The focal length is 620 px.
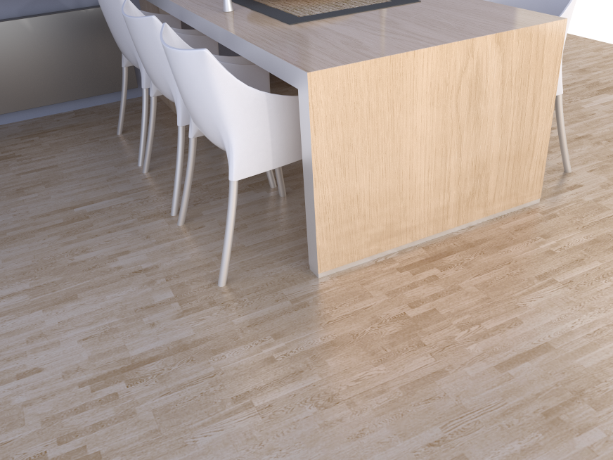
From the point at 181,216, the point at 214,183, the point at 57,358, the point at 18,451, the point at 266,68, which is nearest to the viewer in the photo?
the point at 18,451

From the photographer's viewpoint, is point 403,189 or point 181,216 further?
point 181,216

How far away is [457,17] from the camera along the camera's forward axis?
2.23 meters

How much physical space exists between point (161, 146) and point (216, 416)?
1.90 m

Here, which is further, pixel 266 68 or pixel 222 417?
pixel 266 68

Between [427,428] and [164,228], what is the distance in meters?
1.36

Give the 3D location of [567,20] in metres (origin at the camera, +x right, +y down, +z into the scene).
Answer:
(0.99, -0.79, 2.36)

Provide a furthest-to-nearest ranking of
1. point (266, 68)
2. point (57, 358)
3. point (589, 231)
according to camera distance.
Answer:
point (589, 231) → point (266, 68) → point (57, 358)

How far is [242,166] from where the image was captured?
198cm

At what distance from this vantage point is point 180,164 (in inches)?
98.4

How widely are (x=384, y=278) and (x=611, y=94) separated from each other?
220cm

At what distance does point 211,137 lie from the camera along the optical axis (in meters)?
2.03

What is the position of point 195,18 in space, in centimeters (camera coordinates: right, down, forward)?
(-47, -88, 258)

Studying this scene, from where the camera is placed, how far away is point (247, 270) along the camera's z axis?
220 cm

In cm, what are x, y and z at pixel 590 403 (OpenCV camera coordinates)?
(72, 44, 161)

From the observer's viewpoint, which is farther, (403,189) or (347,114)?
(403,189)

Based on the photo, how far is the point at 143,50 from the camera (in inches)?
93.8

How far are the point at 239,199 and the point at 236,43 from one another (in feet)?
2.29

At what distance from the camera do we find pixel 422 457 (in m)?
1.49

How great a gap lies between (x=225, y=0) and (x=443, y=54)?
103 cm

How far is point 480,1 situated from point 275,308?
1466 millimetres

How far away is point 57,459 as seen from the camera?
1.54 m

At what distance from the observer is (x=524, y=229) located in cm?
233
